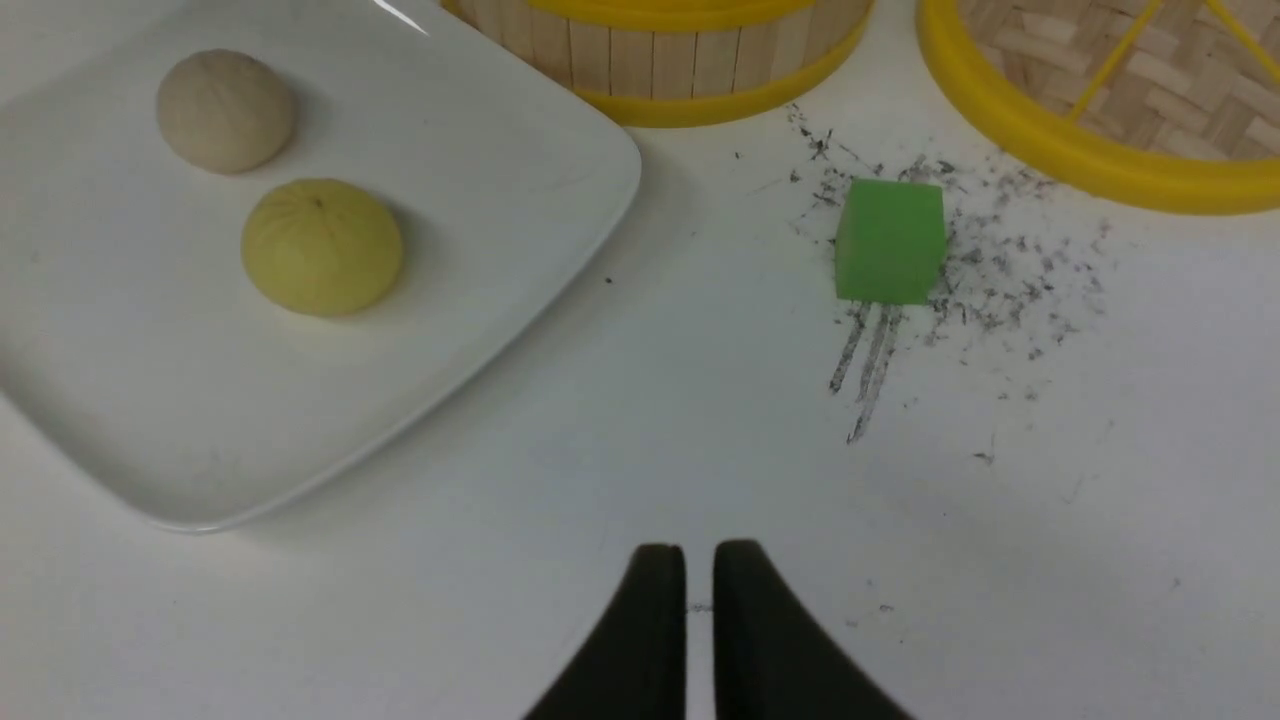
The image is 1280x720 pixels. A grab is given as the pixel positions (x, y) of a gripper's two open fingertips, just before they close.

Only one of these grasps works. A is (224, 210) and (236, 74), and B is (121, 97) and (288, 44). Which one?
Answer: A

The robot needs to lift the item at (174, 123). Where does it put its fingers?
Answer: [[151, 169], [325, 109]]

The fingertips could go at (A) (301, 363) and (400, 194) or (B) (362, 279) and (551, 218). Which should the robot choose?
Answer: A

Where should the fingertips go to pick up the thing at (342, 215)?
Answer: [[229, 305], [428, 234]]

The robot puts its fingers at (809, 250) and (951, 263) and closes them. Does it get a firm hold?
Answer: Yes

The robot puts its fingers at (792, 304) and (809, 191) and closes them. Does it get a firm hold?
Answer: No

